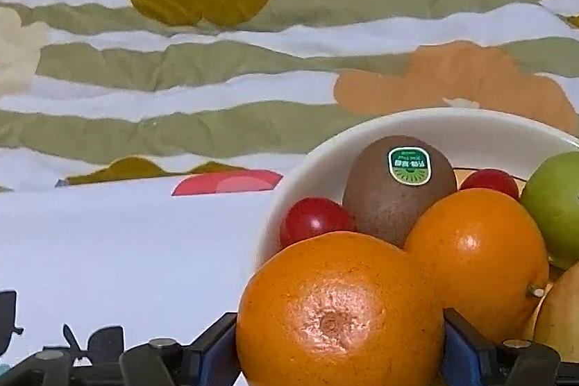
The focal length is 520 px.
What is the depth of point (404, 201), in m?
0.207
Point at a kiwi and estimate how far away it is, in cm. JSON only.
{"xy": [398, 185], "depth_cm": 21.0}
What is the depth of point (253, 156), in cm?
53.5
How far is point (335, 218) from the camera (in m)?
0.202
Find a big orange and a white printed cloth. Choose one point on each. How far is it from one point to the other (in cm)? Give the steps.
Big orange: pixel (339, 334), depth ≈ 11.8 cm
White printed cloth: pixel (71, 272), depth ≈ 22.9 cm
Gap in the image plane ≈ 13.2 cm
Depth gap = 22.9 - 11.8 = 11.1 cm
Distance = √(gap in the image plane² + depth gap²) = √(13.2² + 11.1²) = 17.2 cm
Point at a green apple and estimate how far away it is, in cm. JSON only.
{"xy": [575, 206], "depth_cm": 20.0}
